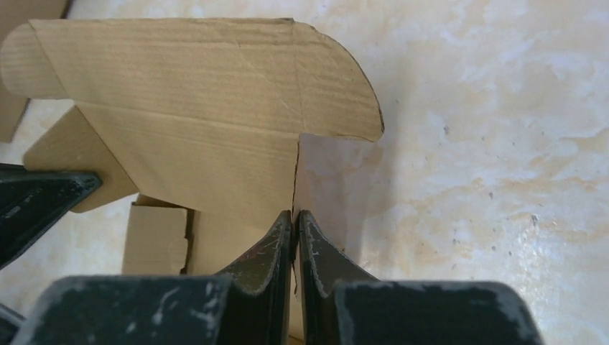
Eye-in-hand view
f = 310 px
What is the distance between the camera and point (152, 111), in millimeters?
182 mm

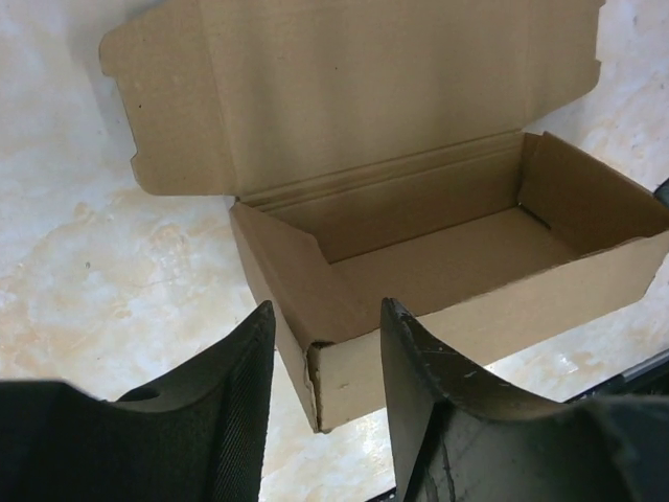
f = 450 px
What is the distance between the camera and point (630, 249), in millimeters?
193 mm

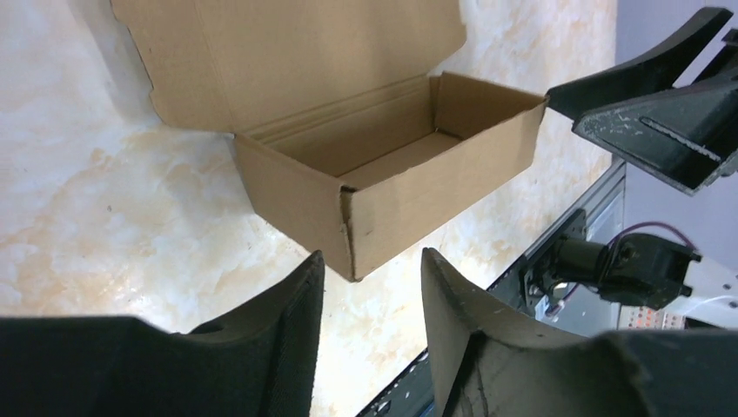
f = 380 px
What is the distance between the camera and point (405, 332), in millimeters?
355 mm

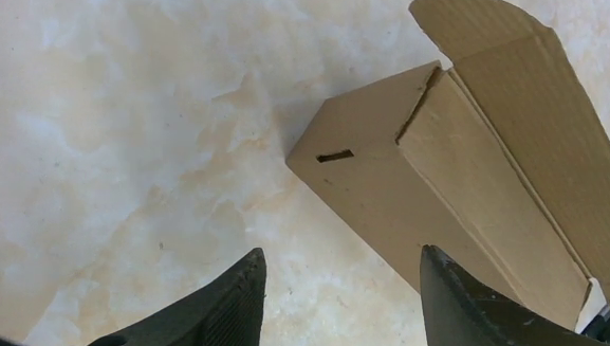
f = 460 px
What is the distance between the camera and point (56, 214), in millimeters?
205 mm

